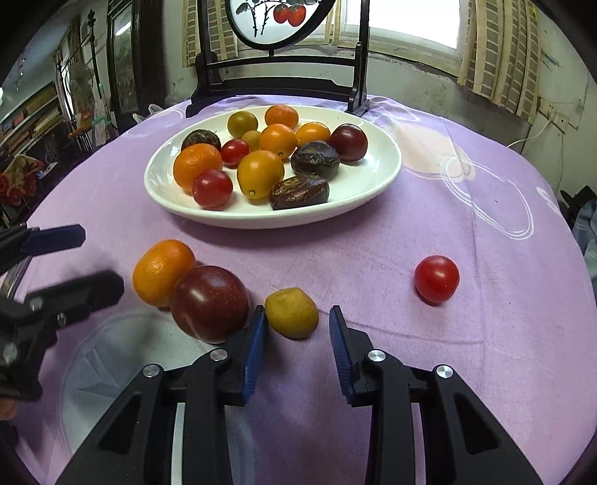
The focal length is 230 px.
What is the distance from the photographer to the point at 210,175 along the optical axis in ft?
0.507

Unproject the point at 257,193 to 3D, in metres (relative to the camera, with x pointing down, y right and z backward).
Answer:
(-0.045, -0.031, -0.163)

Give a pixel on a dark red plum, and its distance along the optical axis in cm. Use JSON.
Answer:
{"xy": [209, 303], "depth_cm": 9.4}

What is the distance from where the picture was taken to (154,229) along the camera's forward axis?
0.561 feet

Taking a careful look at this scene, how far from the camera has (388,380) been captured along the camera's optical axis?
0.062 metres

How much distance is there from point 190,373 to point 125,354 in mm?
87

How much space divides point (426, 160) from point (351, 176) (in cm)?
11.8

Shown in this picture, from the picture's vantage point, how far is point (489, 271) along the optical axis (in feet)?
0.453

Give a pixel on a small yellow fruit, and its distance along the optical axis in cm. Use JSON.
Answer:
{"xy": [292, 312], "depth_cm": 10.7}

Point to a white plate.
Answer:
(377, 183)

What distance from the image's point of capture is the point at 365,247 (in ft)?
0.519

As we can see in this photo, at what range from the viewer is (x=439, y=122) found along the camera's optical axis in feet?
1.055

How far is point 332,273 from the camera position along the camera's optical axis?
0.145 m

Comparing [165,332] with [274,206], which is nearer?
[165,332]

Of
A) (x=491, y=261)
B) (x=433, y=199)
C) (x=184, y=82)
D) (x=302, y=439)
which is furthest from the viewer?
(x=184, y=82)

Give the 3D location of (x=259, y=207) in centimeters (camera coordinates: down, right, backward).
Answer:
(-3.6, -3.0, -17.3)

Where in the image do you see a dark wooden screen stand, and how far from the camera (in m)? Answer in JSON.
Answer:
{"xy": [276, 80], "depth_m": 0.348}

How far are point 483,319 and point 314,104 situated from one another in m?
0.419

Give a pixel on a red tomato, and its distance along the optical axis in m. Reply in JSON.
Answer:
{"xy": [436, 278], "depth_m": 0.119}

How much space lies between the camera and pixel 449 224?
17.2cm

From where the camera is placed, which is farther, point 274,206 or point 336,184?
point 336,184

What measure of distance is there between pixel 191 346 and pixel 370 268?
122mm
